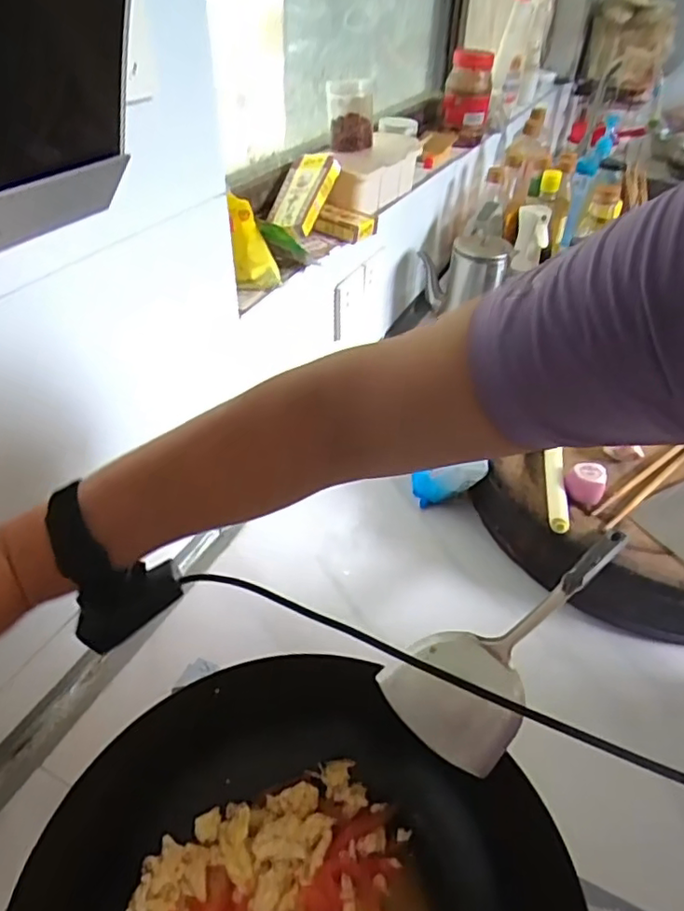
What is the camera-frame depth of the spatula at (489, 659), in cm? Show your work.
Edges: (620, 531), (455, 767)
Physical size across the view ≈ 24.7 cm
Size in the image = √((620 − 455)² + (767 − 531)²) = 288 px
Focal length ≈ 600 px
Depth = focal length × physical size / size in the image = 600 × 24.7 / 288 = 51.5 cm
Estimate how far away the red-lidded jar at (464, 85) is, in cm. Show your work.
Edges: (470, 49), (458, 131)
Physical size across the view ≈ 15.9 cm
Size in the image = √((470 − 458)² + (131 − 49)²) = 83 px
Depth = focal length × physical size / size in the image = 600 × 15.9 / 83 = 114.9 cm
